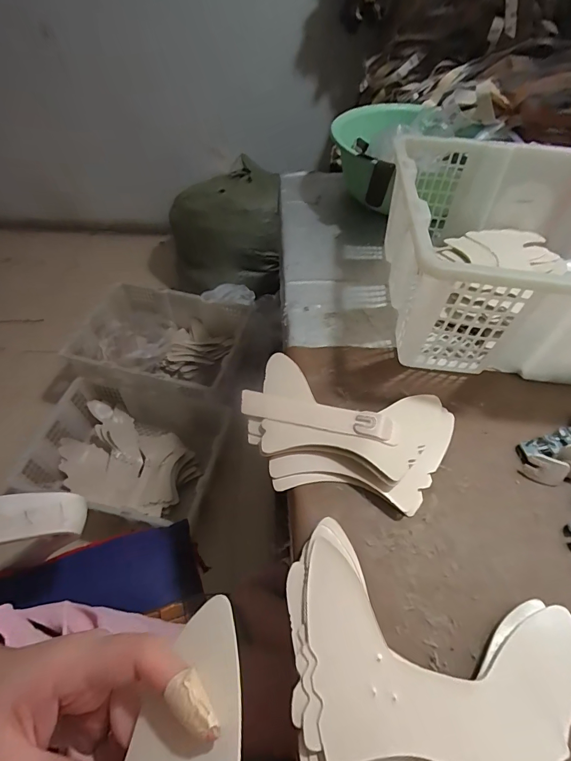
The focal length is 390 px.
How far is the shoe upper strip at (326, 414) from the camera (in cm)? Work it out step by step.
Opposite edges: (241, 402), (393, 429)
True size ~ 17.3 cm
Size in pixels = sqrt((393 - 241)**2 + (429 - 402)**2) = 154 px
Depth = focal length * true size / size in pixels = 390 * 17.3 / 154 = 43.8 cm
